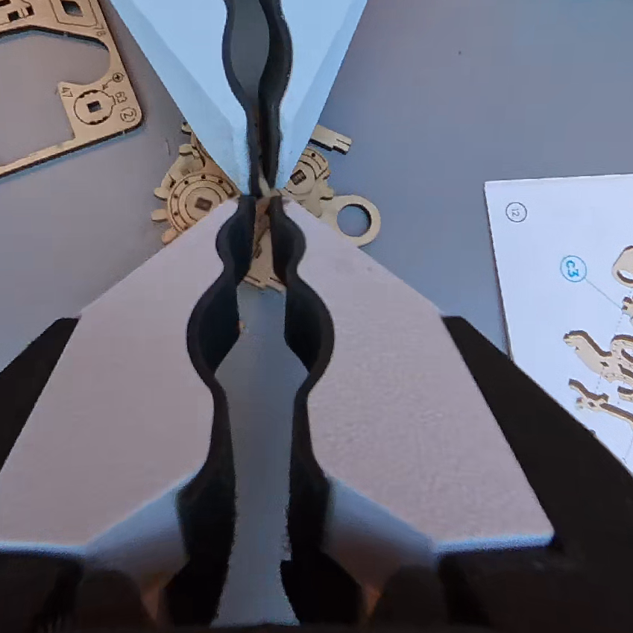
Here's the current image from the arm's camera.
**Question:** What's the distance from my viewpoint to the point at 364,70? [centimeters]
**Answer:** Approx. 18.4cm.

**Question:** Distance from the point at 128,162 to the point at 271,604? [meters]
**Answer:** Approx. 0.129m.

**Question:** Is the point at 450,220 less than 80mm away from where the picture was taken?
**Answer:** No.

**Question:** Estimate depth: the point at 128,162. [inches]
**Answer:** Approx. 6.8in.

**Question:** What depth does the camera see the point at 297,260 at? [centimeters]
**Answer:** Approx. 10.9cm.

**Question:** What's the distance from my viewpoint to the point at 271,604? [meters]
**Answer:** Approx. 0.165m.

